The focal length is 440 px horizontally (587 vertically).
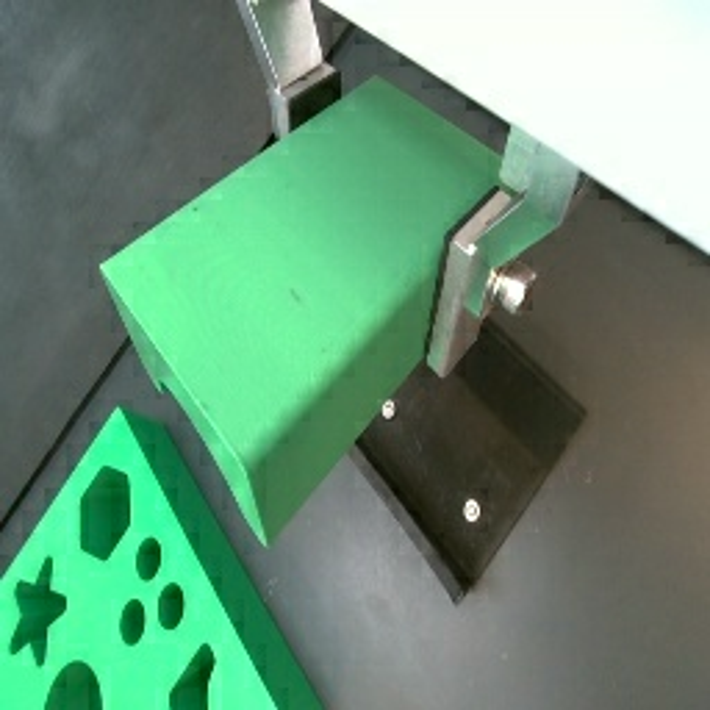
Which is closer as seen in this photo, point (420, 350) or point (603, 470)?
point (420, 350)

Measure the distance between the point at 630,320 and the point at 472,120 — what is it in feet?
0.55

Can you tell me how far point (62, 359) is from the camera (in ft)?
1.31

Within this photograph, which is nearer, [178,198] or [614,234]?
[614,234]

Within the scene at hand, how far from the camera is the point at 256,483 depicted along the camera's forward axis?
3.73 inches

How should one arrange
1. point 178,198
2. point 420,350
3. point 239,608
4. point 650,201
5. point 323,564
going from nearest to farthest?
1. point 650,201
2. point 420,350
3. point 239,608
4. point 323,564
5. point 178,198

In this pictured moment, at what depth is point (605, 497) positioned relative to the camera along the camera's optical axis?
0.858 ft

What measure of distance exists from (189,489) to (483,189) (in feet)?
0.96

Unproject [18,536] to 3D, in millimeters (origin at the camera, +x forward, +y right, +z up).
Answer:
(410, -313, -128)

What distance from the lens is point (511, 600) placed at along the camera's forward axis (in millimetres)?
265

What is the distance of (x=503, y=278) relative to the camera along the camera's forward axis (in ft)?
0.38

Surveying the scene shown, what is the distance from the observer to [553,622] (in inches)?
10.07

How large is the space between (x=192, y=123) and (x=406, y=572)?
33.7cm

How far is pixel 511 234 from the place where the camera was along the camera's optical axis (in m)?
0.11

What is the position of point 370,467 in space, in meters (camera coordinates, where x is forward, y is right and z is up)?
(0.256, 0.014, -0.048)

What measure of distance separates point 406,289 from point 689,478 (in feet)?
0.78

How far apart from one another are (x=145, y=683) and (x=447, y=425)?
0.23m

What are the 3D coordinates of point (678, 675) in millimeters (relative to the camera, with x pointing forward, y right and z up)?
(232, 178, -128)

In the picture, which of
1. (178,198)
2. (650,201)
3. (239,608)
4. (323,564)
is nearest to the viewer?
(650,201)

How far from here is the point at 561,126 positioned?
0.07 meters

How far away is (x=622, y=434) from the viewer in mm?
266

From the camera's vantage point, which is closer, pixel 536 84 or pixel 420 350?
pixel 536 84

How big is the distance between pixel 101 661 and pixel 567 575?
1.007 feet
